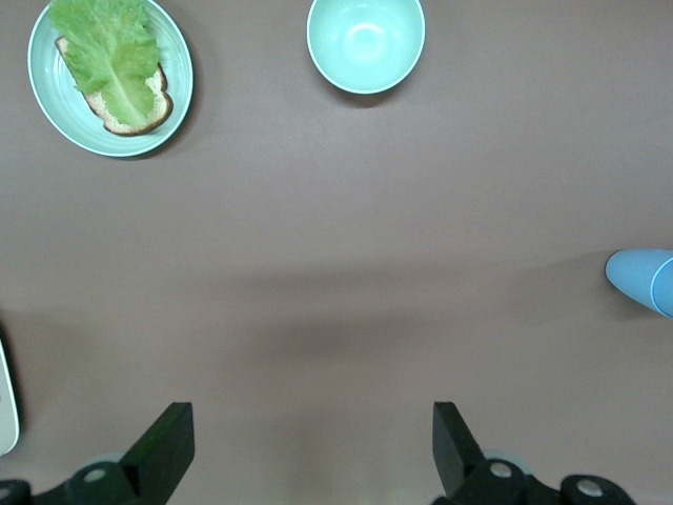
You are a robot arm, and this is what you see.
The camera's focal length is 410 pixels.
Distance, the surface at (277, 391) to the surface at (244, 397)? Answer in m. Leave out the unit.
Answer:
0.050
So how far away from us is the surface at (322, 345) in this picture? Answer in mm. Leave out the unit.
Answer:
591
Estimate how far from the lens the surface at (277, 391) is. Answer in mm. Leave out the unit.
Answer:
605
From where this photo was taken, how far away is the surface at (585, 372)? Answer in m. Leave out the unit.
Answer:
0.601
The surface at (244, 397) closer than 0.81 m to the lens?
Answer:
Yes
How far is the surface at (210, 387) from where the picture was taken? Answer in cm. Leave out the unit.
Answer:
60.4
